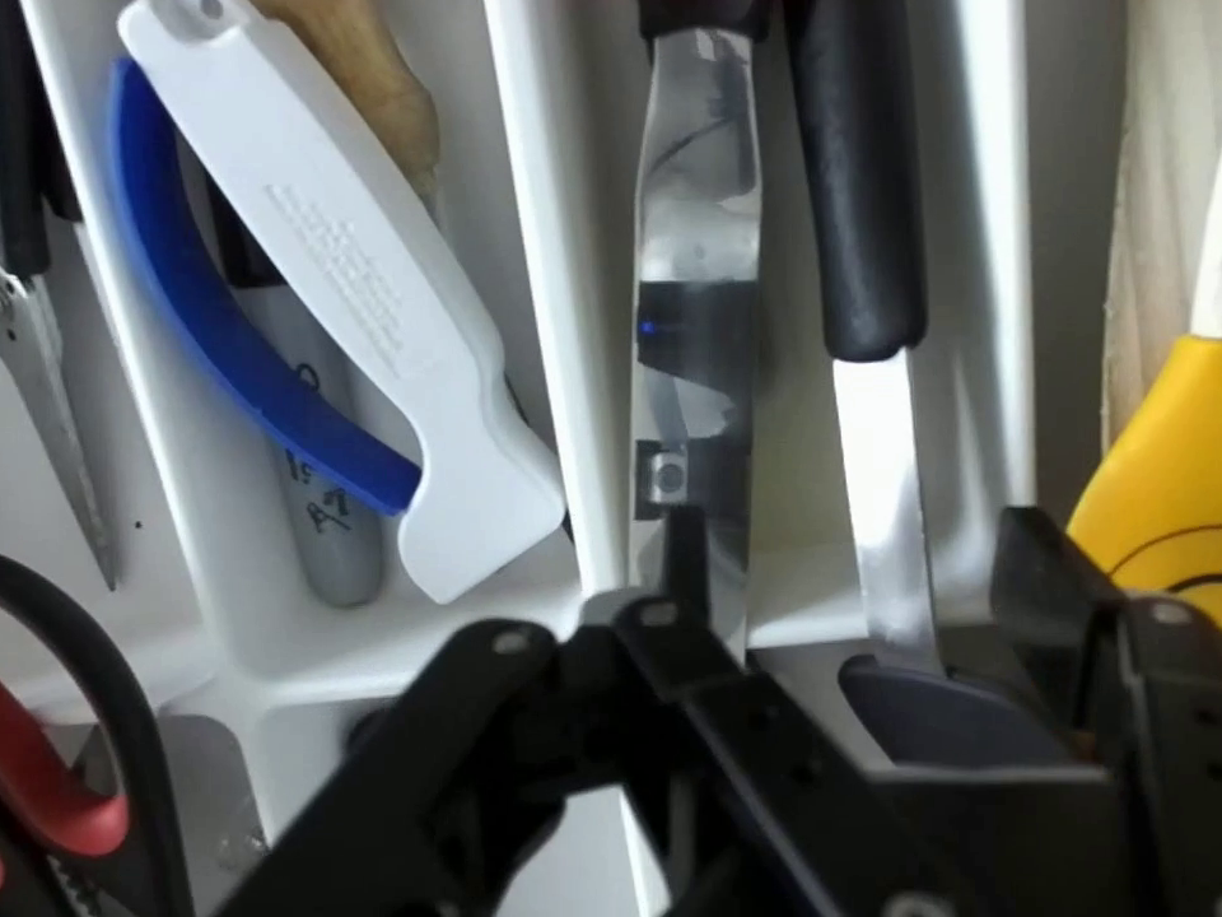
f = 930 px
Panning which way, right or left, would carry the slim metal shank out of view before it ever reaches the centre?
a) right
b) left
b
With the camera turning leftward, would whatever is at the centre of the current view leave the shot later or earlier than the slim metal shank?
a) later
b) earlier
a
